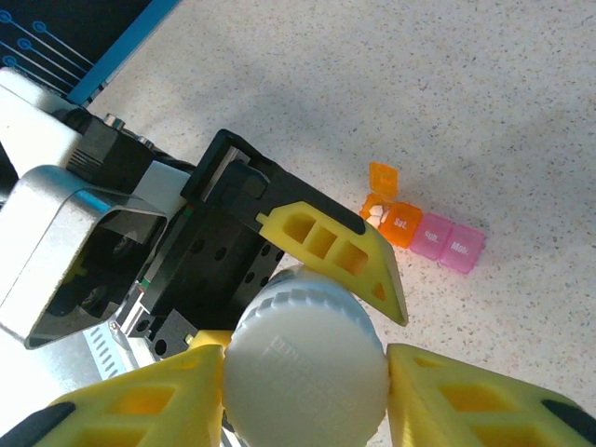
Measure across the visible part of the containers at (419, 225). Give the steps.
Physical size: about 11.5 cm
Edges: (372, 191), (473, 265)
Apparent size = sqrt((473 - 372)^2 + (265 - 191)^2) = 125 px
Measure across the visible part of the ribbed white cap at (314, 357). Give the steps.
Physical size: about 3.7 cm
Edges: (225, 357), (385, 357)
Apparent size = 385 - 225 = 160 px
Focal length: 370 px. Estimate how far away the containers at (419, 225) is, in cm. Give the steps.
Depth = focal length * physical size / apparent size = 370 * 11.5 / 125 = 34.0 cm
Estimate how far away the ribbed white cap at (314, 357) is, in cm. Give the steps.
Depth = focal length * physical size / apparent size = 370 * 3.7 / 160 = 8.6 cm
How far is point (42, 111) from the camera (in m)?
0.10
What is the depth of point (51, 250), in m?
0.09
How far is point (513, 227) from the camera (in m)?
0.33
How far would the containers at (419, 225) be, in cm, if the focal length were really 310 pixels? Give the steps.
Depth = focal length * physical size / apparent size = 310 * 11.5 / 125 = 28.5 cm
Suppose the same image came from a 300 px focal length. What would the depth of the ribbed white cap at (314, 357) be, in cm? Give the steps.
Depth = focal length * physical size / apparent size = 300 * 3.7 / 160 = 6.9 cm
